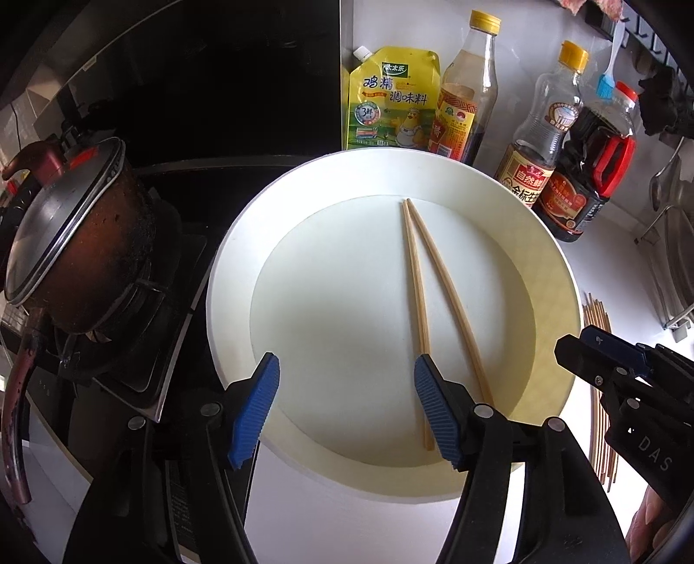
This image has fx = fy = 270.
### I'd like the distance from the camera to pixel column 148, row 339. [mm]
217mm

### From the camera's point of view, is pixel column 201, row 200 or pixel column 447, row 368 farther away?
pixel column 201, row 200

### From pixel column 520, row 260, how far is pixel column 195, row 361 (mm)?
336mm

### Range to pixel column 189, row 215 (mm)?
308mm

